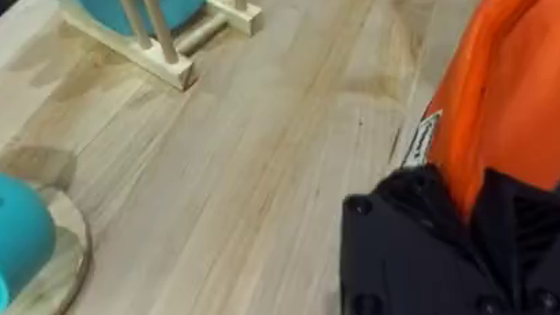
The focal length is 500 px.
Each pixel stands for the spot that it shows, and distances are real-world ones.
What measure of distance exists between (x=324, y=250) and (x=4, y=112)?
0.752 ft

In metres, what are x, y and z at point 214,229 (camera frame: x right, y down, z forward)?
(-0.035, 0.039, 0.275)

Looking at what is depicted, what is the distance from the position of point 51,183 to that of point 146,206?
0.201 ft

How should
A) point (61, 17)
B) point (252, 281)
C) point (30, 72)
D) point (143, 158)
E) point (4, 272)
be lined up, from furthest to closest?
1. point (61, 17)
2. point (30, 72)
3. point (143, 158)
4. point (252, 281)
5. point (4, 272)

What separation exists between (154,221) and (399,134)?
152 millimetres

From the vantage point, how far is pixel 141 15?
1.070 feet

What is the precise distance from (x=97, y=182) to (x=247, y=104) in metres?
0.100

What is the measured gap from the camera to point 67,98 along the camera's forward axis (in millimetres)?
343

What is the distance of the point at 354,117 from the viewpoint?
1.022 ft

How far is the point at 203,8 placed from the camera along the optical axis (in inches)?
14.72

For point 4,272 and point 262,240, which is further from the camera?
point 262,240

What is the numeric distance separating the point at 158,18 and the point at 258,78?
74 mm

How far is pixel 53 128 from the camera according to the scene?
0.328 meters

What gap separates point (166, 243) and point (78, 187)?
2.67 inches

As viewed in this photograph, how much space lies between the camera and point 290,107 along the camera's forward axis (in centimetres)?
32.2

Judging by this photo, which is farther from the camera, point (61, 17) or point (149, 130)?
point (61, 17)

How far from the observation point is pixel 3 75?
0.361 m

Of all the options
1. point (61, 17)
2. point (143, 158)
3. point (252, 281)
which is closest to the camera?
point (252, 281)

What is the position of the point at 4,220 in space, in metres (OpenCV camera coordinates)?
(-0.102, 0.023, 0.198)

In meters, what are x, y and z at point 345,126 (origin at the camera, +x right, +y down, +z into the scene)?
(0.041, -0.020, 0.308)

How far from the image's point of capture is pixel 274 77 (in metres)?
0.338

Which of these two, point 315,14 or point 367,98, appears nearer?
point 367,98

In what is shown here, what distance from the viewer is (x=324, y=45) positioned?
35.2 cm
